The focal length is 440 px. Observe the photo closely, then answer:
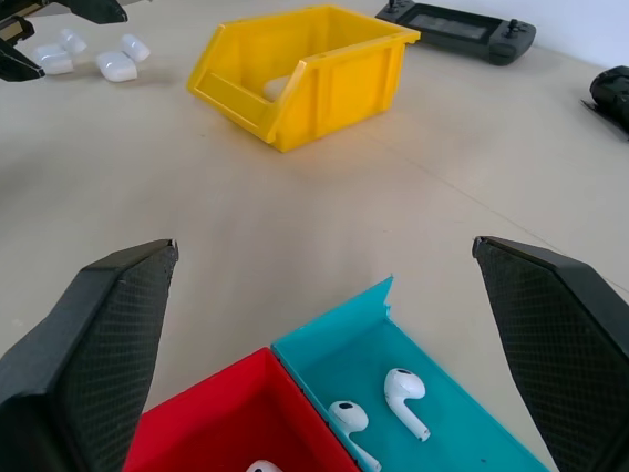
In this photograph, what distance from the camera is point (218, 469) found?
17.0 cm

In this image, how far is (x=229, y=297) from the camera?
0.795ft

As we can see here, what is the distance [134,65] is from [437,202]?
355 mm

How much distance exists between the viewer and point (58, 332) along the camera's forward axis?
0.06 m

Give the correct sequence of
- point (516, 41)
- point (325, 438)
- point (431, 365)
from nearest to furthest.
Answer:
point (325, 438)
point (431, 365)
point (516, 41)

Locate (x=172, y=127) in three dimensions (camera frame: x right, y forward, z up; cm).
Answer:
(-12.9, 39.0, 9.8)

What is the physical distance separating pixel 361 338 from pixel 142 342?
15.8 cm

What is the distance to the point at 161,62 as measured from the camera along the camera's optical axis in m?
0.51

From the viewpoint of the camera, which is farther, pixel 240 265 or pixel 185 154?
pixel 185 154

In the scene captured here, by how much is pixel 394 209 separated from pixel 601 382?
250 mm

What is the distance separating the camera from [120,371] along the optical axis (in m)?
0.07

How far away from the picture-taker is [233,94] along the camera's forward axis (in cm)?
36.9

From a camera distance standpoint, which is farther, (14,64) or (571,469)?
(14,64)

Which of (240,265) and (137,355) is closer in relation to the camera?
(137,355)

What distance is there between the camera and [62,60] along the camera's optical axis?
1.522 ft

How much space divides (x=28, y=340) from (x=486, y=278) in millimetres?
89

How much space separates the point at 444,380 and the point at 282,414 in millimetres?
78

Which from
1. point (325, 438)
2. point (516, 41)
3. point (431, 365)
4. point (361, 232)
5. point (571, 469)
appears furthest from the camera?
point (516, 41)

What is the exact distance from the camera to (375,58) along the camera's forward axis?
0.38 m

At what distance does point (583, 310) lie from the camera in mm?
67

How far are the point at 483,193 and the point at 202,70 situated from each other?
261 mm

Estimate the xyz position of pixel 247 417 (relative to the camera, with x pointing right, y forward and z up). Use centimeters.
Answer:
(-2.9, 18.7, -7.7)

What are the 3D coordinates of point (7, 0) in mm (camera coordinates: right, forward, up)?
(-219, 300, 168)
